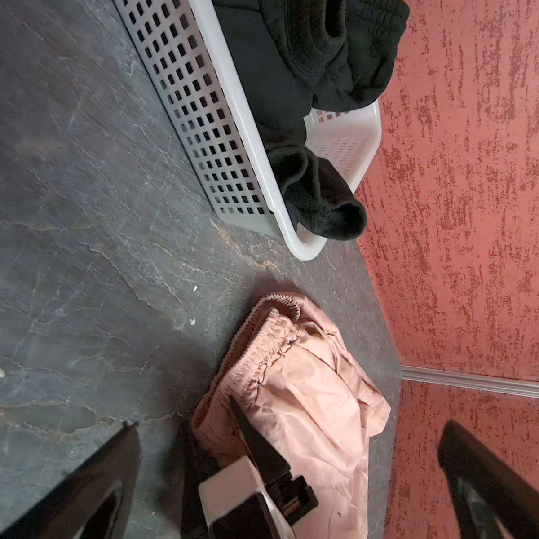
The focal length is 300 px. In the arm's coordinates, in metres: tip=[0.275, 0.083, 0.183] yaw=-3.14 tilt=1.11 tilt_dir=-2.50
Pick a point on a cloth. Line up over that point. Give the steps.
Cloth: at (307, 395)
Spot straight below the gripper: (42, 372)
Gap right in the image ≈ 0.218 m
Gap up in the image ≈ -0.057 m
Image right, in the arm's axes = (cos(yaw), sin(yaw)) = (cos(-3.14), sin(-3.14)) = (-1.000, -0.002)
Image up, in the arm's axes = (-sin(yaw), cos(yaw)) = (0.002, -1.000)
Move = gap right · image right + gap up · image up = 0.218 · (-1.000, -0.002) + (-0.057) · (0.002, -1.000) = (-0.218, 0.057) m
New position = tip + move = (0.275, 0.083) + (-0.218, 0.057) = (0.057, 0.140) m
Length of the move = √((-0.218)² + 0.057²) = 0.225 m
Lined up before the move (within 0.02 m)? 0.225 ≥ 0.02, so no
